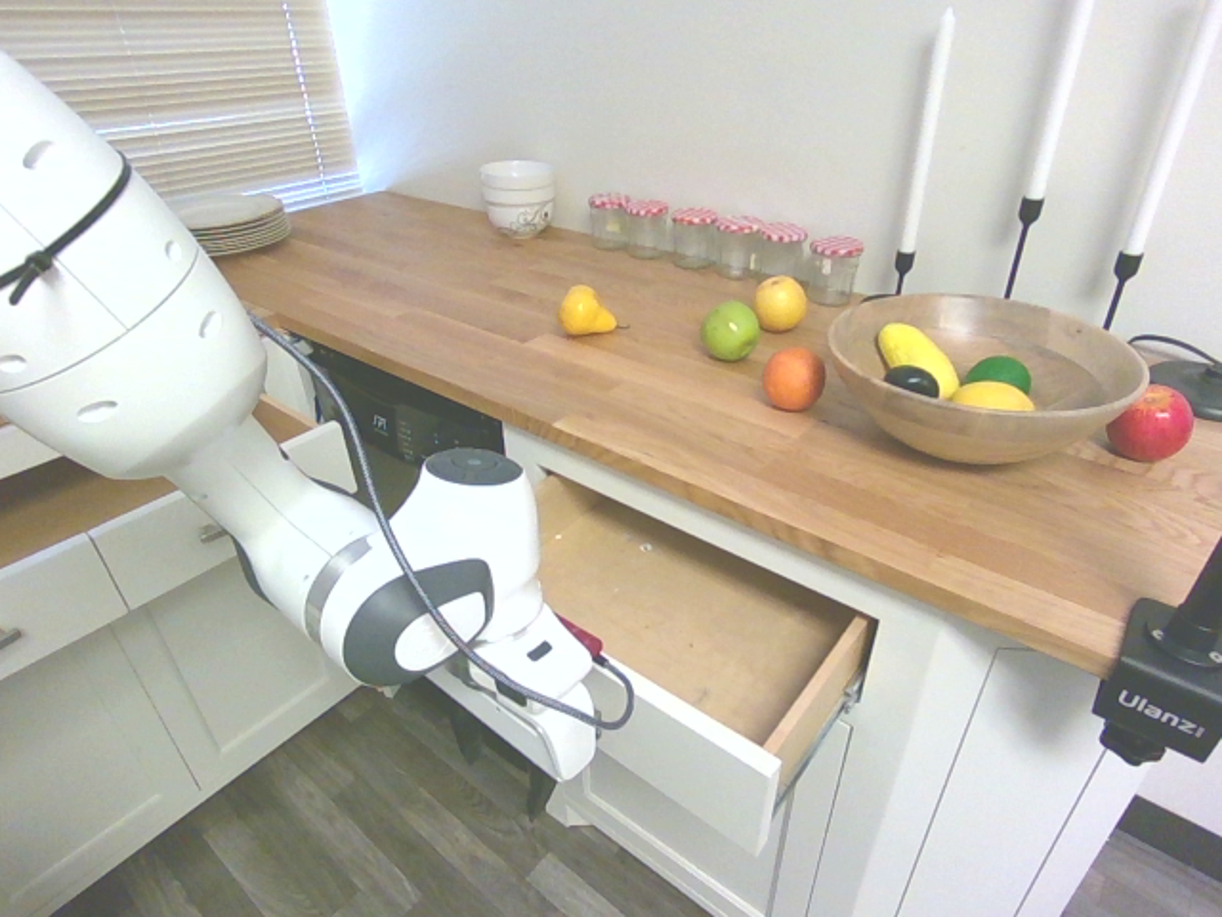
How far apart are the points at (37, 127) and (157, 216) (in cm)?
4.9
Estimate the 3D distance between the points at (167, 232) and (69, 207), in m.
0.041
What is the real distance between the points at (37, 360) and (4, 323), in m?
0.016
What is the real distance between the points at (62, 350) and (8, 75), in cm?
9.7
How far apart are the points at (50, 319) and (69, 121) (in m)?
0.077
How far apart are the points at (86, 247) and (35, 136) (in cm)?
3.9
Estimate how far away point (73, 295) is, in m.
0.275
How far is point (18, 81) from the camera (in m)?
0.265
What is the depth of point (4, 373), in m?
0.281
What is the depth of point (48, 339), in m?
0.277
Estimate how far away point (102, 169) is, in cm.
28.5
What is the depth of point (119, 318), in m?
0.288
